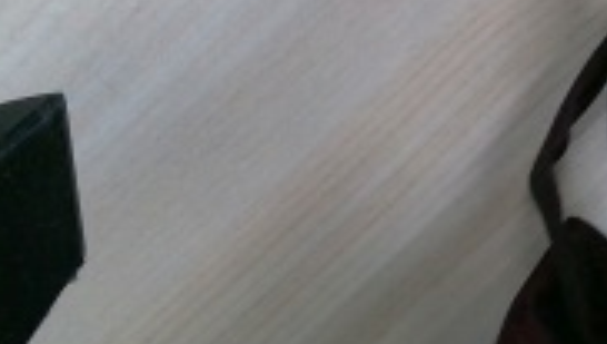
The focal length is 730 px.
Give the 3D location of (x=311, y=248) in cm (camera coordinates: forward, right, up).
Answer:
(14.1, 0.2, -1.4)

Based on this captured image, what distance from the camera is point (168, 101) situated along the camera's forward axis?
0.145 m

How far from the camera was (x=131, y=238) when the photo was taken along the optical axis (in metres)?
0.144

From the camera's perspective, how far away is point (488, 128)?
0.454 feet

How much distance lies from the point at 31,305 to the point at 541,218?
0.090 meters

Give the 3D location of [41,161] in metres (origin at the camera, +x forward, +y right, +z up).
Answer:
(0.089, -0.030, 0.001)

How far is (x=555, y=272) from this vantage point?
0.132 m

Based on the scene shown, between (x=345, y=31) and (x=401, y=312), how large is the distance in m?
0.055

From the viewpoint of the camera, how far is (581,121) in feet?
0.449

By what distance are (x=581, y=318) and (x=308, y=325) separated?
0.166 ft

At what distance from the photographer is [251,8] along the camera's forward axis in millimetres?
144

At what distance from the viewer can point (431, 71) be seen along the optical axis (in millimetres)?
140

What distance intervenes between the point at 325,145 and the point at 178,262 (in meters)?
0.036

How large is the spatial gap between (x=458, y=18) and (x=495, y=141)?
26 millimetres

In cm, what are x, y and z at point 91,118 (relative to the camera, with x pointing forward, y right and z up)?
(14.6, -4.1, 1.1)

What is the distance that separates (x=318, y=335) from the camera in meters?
0.140

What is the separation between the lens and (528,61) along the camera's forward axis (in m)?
0.138

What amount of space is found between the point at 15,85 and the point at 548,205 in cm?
10.6
